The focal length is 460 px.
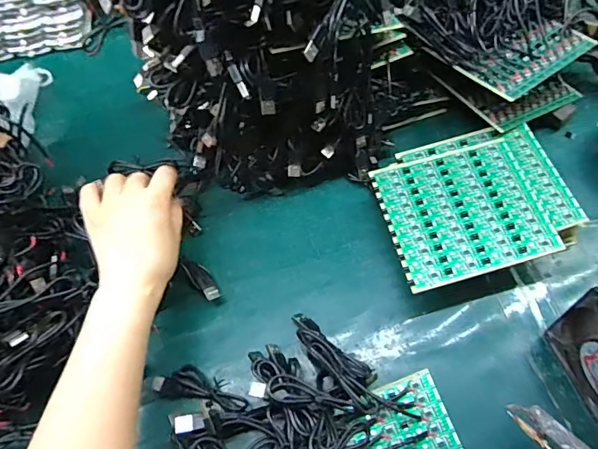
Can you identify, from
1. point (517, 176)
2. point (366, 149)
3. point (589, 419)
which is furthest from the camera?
point (366, 149)

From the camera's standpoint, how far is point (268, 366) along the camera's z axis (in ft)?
1.374

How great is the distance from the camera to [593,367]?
34.6cm

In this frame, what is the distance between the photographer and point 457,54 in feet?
1.601

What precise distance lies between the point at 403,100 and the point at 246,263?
265 millimetres

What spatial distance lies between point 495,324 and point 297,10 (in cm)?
34.2

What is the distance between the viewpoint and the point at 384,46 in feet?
1.696

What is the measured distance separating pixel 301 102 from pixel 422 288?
0.230 metres

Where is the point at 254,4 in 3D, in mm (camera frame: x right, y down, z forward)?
(-31, -163, 358)

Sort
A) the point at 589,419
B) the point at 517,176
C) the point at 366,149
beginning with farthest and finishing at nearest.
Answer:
the point at 366,149
the point at 517,176
the point at 589,419

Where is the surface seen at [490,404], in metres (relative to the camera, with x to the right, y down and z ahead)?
(0.176, 0.166, 0.394)

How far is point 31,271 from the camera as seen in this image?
1.564 feet

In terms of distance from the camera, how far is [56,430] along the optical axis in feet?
1.118

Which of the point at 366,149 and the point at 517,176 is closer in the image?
the point at 517,176

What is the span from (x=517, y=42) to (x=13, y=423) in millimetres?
604

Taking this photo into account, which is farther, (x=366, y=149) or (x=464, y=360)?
(x=366, y=149)

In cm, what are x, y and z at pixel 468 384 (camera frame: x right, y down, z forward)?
(15.8, 14.9, 40.4)

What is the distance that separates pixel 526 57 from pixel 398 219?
0.759 ft

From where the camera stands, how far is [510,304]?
0.430 meters

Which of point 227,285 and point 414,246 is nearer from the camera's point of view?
point 414,246

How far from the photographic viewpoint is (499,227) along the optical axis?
429mm

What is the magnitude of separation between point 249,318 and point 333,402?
0.427 ft

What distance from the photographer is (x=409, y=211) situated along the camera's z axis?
1.485 ft
